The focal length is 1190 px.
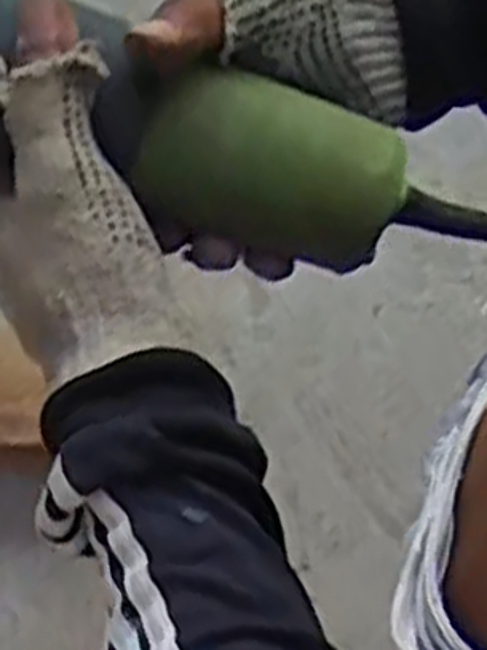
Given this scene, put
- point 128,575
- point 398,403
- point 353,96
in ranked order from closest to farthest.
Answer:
point 128,575
point 353,96
point 398,403

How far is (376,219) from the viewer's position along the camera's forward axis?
471 mm

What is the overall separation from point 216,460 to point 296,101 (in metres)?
0.142

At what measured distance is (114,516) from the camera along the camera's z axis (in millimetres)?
373

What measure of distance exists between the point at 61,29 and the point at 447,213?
0.540ft

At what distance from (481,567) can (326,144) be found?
251mm

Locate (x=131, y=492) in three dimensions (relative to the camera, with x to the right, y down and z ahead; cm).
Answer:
(-3.5, 5.3, 37.5)

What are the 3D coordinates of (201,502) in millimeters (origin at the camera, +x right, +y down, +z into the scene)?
(-13, 57, 379)

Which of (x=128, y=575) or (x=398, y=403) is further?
(x=398, y=403)

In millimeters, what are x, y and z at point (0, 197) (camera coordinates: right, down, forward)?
(-92, -48, 453)

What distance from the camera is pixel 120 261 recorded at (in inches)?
16.23

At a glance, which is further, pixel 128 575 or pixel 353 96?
pixel 353 96

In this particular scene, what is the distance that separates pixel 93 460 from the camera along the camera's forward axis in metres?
0.378

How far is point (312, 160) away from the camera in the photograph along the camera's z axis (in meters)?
0.464

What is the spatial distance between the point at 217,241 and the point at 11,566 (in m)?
0.275

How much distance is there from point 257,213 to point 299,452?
0.854 feet

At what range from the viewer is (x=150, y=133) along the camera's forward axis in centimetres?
44.5

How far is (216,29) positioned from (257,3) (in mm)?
21

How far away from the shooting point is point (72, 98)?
418mm

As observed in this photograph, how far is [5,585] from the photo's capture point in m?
0.649

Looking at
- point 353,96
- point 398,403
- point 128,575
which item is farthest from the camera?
point 398,403

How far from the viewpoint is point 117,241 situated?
16.25 inches
